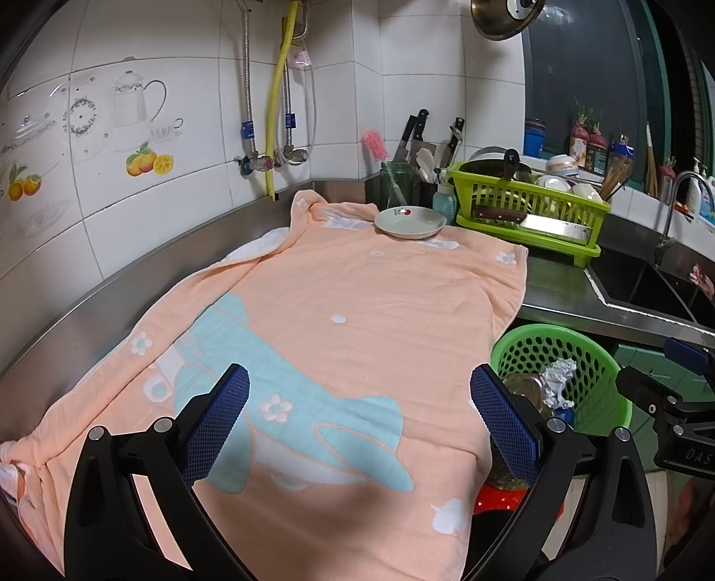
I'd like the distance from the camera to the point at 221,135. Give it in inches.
18.0
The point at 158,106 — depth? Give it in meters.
0.301
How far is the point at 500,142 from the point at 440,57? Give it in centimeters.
34.9
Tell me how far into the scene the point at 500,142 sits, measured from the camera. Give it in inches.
28.1
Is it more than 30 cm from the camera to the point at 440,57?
yep
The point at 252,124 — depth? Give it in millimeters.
483
